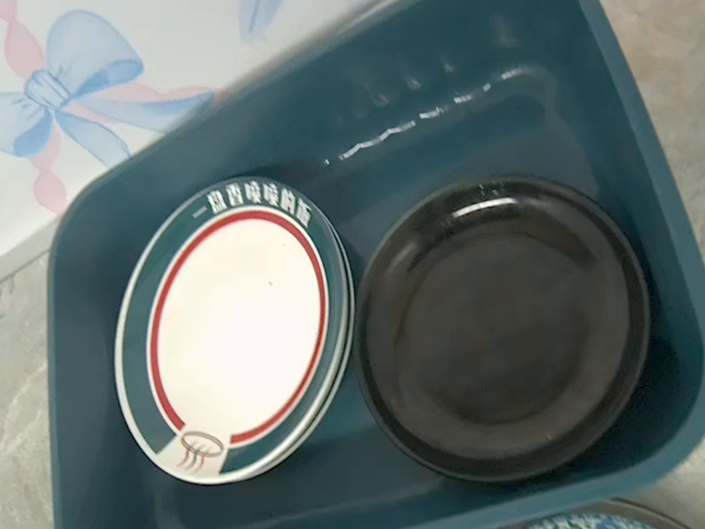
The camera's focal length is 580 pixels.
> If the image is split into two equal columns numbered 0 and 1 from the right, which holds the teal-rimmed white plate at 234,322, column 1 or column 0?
Column 1.
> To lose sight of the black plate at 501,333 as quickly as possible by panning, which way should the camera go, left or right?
Left.
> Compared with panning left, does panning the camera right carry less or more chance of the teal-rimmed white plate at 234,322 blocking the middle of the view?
Less.
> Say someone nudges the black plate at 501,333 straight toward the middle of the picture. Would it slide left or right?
Left.
